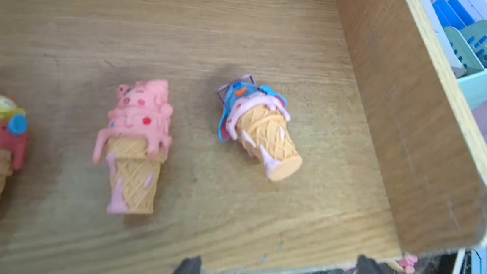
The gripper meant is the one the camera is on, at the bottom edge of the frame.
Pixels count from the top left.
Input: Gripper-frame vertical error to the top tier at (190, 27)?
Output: 0.039 metres up
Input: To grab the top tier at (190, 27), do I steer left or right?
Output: left
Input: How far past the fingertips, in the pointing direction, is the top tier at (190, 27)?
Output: approximately 0.185 metres
